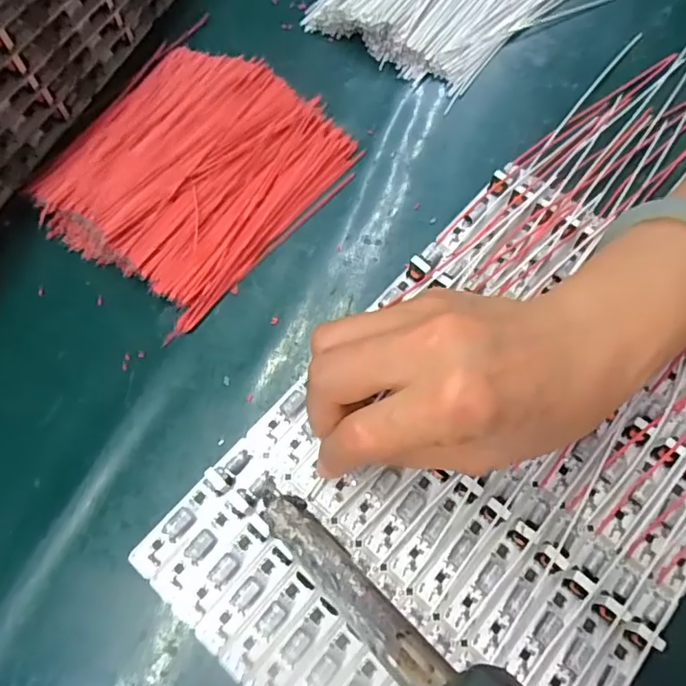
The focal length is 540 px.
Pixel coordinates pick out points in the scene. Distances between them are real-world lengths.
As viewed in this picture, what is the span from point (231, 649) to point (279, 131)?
0.27m

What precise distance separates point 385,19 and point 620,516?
318 mm

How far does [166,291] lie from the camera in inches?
11.31

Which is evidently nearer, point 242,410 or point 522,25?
point 242,410

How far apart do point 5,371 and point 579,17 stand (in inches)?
16.80

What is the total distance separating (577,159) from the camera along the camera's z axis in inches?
12.71

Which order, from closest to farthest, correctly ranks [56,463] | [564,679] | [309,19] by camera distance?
[564,679] → [56,463] → [309,19]

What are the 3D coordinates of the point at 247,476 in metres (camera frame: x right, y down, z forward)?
(-0.046, 0.064, 0.257)

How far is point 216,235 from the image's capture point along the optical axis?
29.8 centimetres

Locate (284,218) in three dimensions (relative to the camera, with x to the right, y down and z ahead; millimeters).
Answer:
(-34, -72, 310)

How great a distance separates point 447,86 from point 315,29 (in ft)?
0.33

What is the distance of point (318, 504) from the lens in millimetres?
252

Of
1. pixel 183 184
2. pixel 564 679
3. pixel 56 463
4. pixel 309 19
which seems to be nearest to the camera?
pixel 564 679

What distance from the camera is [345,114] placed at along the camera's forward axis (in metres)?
0.35

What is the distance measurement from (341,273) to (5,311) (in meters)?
0.18

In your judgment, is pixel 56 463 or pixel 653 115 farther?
pixel 653 115

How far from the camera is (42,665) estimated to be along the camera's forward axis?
0.23 meters

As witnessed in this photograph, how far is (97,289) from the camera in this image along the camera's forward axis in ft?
0.97

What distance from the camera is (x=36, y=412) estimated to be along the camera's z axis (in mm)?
267

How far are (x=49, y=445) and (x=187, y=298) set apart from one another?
98 millimetres

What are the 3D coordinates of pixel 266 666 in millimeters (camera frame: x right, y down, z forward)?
(-32, 136, 226)

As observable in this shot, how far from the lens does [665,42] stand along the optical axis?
35.8cm
